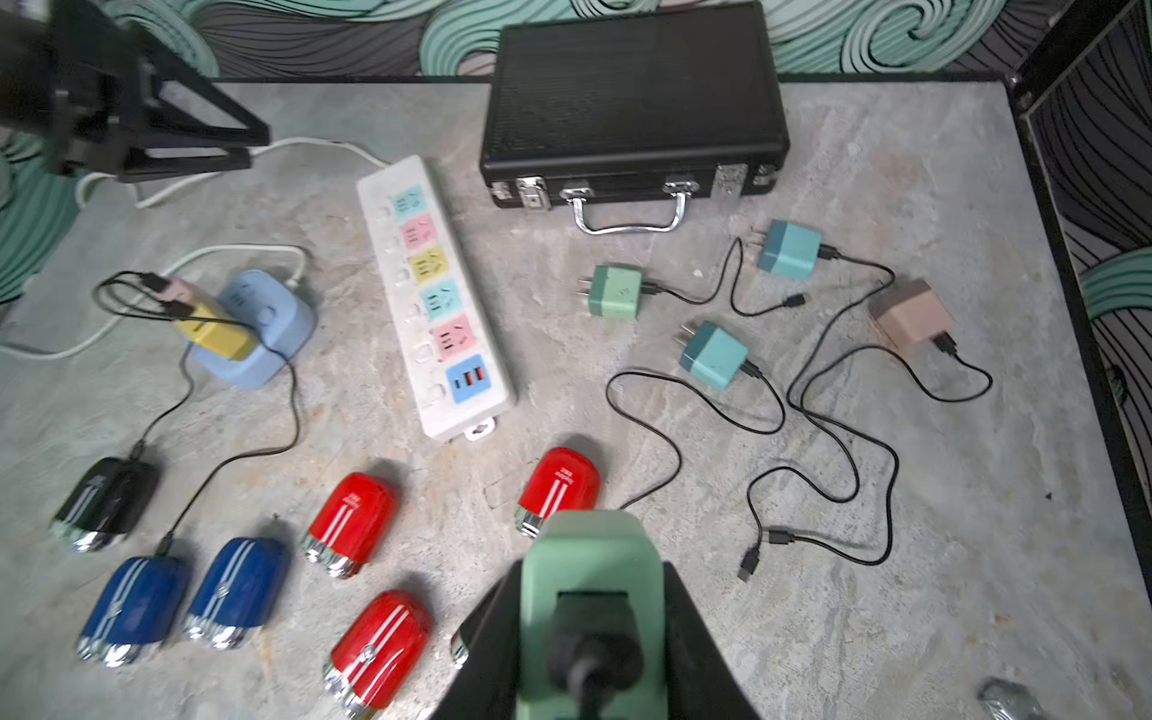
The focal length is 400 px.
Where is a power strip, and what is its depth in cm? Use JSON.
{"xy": [458, 376], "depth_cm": 35.8}
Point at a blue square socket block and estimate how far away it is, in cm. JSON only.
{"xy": [794, 241], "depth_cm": 38.4}
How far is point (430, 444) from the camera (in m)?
0.368
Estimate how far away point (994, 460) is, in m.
0.328
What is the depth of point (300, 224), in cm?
47.7
